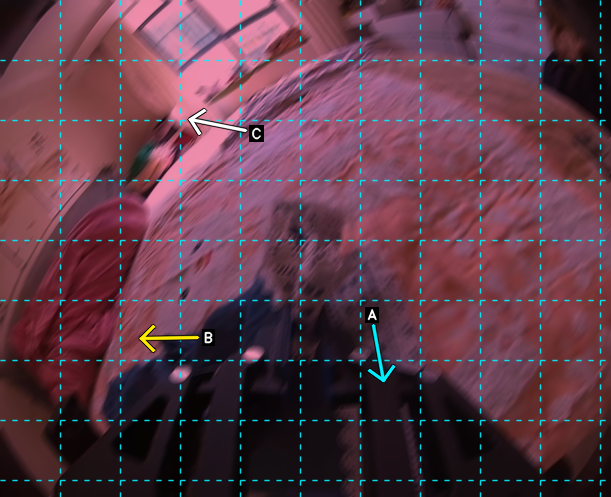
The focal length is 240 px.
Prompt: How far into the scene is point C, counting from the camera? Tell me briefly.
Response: 208.9 cm from the camera.

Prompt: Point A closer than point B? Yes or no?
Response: yes

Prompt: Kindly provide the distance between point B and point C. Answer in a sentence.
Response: I'd say 254.3 cm.

